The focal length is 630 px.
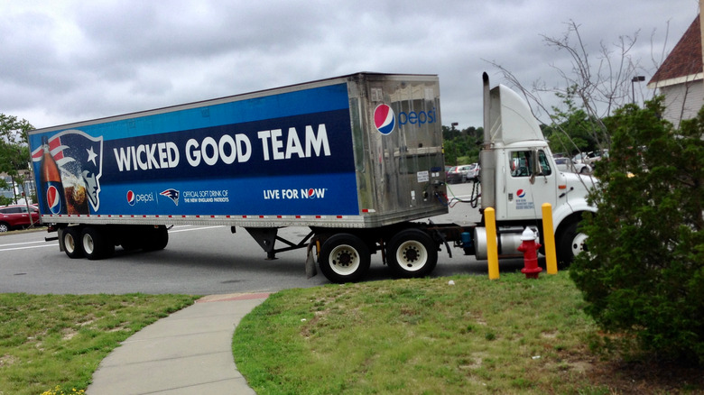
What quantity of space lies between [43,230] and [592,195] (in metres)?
30.5

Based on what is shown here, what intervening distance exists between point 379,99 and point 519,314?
5.23 meters

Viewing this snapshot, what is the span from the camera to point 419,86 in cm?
1195

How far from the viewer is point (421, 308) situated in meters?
7.97

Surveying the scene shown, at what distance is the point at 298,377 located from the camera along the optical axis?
232 inches

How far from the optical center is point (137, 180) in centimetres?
1566

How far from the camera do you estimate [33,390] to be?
6.04 m

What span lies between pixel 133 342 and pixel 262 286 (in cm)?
444

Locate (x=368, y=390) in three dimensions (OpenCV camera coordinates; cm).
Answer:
(14, 161, 526)

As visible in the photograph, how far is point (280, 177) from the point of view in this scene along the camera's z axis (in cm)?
1249

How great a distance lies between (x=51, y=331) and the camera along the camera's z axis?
8.73 meters

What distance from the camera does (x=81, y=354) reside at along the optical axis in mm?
7395

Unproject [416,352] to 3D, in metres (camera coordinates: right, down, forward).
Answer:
(0.63, 1.50, 6.12)

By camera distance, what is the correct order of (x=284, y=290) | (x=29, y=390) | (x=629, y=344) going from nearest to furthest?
1. (x=629, y=344)
2. (x=29, y=390)
3. (x=284, y=290)

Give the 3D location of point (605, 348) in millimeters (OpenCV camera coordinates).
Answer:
(2056, 1228, 5125)

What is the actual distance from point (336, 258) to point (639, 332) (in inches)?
298

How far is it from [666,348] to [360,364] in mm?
2679

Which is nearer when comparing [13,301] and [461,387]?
[461,387]

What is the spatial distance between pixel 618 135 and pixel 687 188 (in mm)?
639

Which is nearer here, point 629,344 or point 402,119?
point 629,344

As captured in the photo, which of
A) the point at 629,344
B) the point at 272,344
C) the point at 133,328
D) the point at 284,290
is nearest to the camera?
the point at 629,344

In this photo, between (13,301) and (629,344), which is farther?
(13,301)

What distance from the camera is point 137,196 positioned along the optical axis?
619 inches
